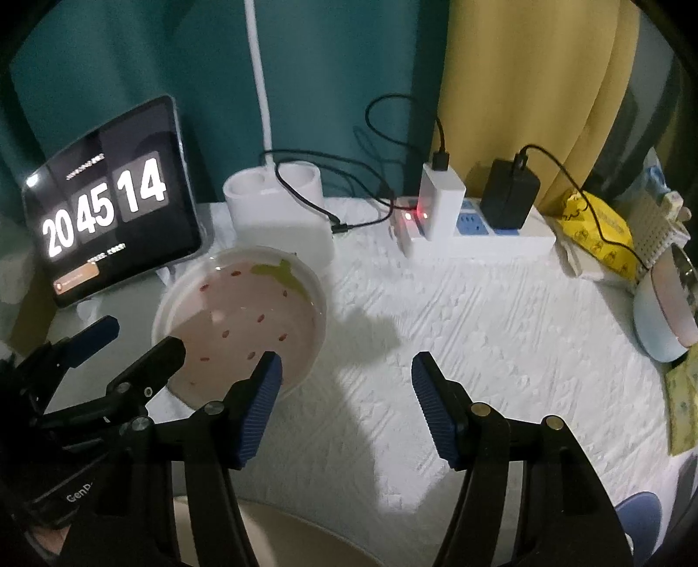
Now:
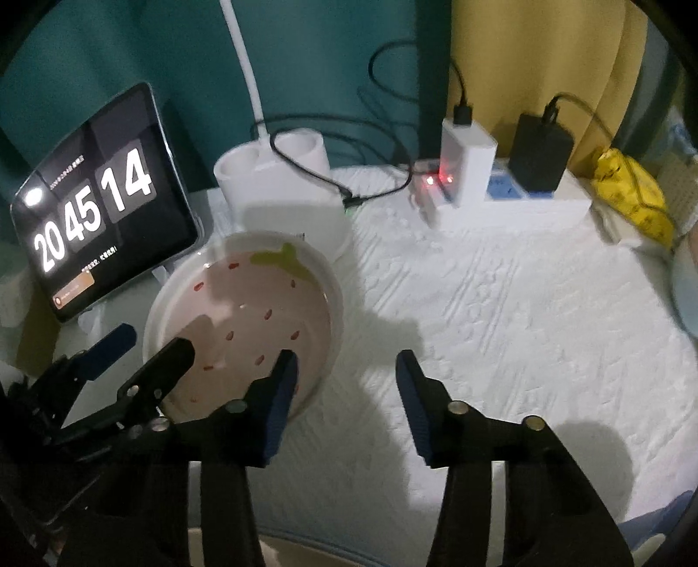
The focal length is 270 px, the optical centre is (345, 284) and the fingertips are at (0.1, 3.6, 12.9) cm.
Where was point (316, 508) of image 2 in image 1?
[293, 487]
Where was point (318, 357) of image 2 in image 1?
[302, 357]
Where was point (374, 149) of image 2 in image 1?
[362, 184]
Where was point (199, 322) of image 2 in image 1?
[201, 318]
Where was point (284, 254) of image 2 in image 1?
[280, 268]
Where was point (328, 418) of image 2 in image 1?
[306, 409]
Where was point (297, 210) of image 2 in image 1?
[293, 231]
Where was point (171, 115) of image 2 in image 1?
[188, 129]
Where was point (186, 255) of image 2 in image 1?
[190, 260]
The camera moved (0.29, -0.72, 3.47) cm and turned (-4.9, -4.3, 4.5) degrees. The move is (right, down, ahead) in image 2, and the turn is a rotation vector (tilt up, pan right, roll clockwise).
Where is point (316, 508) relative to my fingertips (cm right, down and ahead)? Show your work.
Match in image 1: (293, 487)
Lens distortion: too large to triangulate
Depth ≈ 11.7 cm
Right of the camera ≈ -1.7 cm
Down from the camera ≈ 13.2 cm
Offset = (right, down, depth) − fingertips = (-1.7, 13.2, 11.7) − (0.1, 3.6, 12.9) = (-1.8, 9.6, -1.2) cm
Is that point where the fingertips would close? no
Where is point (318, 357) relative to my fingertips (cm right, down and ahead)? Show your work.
Match in image 1: (302, 357)
Lens distortion: small
Without the rotation = (302, 357) rotated by (4.9, 4.3, -4.5) degrees = (328, 334)
Disparity in y = 334 − 357 = -23 px
Pixels from centre = 334 − 284 = 50 px
Depth = (focal length × move down − pixels from centre × move ahead) ÷ disparity = (270 × (-0.72) − 50 × 3.47) ÷ (-23) = (-194.4 − 173.5) ÷ (-23) = -367.9 ÷ (-23) = 16.0 cm
Right of the camera ≈ -1.6 cm
Down from the camera ≈ 4.5 cm
Offset = (right, down, depth) − fingertips = (-1.6, 4.5, 16.0) − (0.1, 3.6, 12.9) = (-1.7, 0.9, 3.1) cm
Is that point where the fingertips would close? no
